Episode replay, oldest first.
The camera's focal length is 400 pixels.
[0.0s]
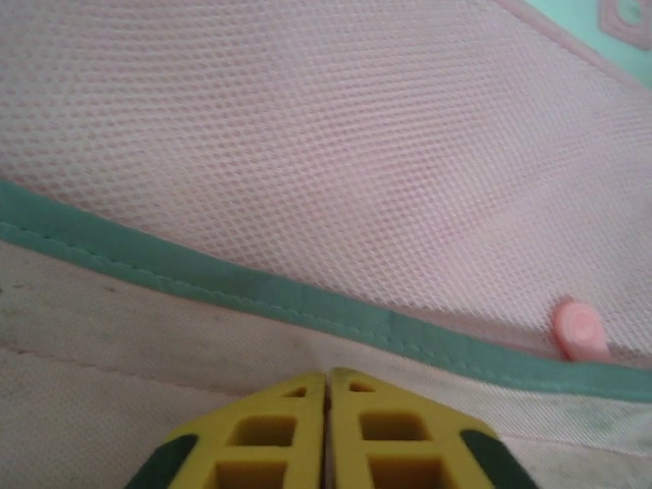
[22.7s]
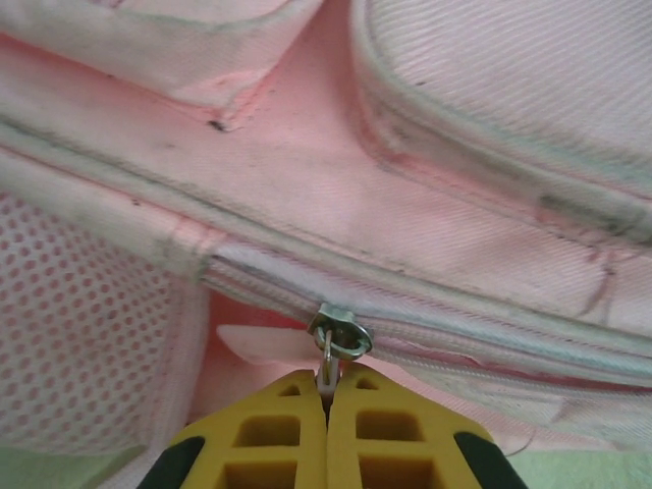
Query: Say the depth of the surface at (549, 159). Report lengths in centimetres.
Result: 9
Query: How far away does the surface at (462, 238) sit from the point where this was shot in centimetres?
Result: 10
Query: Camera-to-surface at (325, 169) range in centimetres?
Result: 9
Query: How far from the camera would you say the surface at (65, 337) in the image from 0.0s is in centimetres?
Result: 9
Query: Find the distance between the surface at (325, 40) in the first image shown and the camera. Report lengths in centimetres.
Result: 11
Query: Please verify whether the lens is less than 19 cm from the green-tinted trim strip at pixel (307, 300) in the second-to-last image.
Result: yes
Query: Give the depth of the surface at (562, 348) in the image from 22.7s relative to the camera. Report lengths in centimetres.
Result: 10
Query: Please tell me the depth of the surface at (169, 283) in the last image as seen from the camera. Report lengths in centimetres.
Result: 10
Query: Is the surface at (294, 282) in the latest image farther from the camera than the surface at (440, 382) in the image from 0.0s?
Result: no
